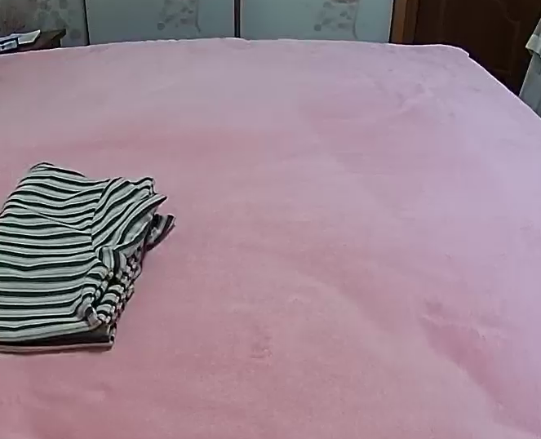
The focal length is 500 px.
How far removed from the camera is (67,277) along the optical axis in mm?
515

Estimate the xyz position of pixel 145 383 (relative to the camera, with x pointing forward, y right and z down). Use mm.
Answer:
(414, -110, 142)

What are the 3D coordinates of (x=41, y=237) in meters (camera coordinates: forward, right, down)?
(0.570, -0.278, 0.015)

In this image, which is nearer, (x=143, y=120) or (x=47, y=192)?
(x=47, y=192)

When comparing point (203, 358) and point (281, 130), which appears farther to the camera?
point (281, 130)

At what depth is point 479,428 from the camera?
38.1 cm

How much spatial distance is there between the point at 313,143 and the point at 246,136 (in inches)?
4.56

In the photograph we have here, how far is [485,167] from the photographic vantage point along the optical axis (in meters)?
0.798

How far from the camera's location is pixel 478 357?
1.476 feet

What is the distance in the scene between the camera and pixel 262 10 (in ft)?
6.652

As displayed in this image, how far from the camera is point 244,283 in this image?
53.0 cm

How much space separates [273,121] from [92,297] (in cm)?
53.9

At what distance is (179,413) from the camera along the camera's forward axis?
15.29 inches

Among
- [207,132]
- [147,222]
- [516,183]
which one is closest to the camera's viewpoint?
[147,222]

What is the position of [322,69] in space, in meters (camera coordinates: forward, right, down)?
(1.232, 0.133, -0.382)

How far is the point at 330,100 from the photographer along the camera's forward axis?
3.395 feet

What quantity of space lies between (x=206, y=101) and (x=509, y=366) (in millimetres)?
775

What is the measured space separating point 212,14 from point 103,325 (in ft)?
6.092

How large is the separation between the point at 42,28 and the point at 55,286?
6.407 feet

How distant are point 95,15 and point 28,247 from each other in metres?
1.782

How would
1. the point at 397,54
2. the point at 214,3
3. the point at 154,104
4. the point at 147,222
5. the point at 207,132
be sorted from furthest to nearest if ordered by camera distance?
the point at 214,3 > the point at 397,54 > the point at 154,104 > the point at 207,132 > the point at 147,222

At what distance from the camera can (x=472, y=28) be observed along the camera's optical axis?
2592mm

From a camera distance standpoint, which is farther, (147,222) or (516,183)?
(516,183)
